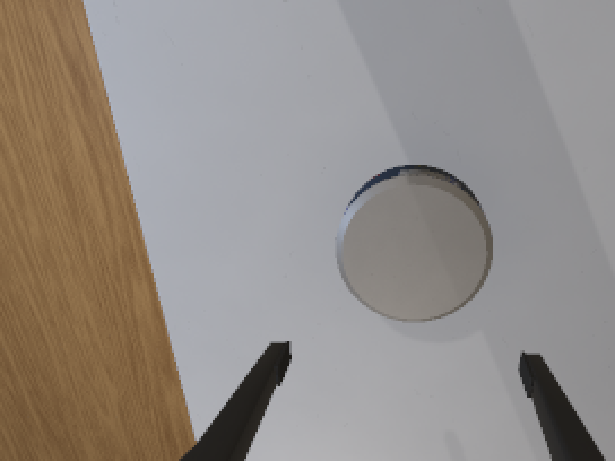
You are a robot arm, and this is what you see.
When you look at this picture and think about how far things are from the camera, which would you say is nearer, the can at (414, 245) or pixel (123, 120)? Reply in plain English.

The can at (414, 245), by the look of it.

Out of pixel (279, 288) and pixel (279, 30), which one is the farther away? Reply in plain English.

That would be pixel (279, 288).

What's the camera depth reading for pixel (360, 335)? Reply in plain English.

Maybe 30.8 cm.

